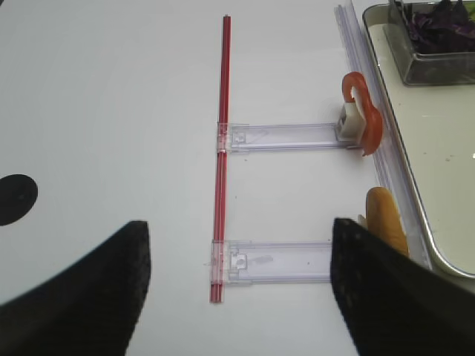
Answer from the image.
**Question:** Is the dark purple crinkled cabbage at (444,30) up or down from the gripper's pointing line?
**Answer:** up

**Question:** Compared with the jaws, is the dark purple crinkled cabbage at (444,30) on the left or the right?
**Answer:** right

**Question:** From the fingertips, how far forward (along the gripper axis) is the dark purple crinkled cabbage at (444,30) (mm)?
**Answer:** 362

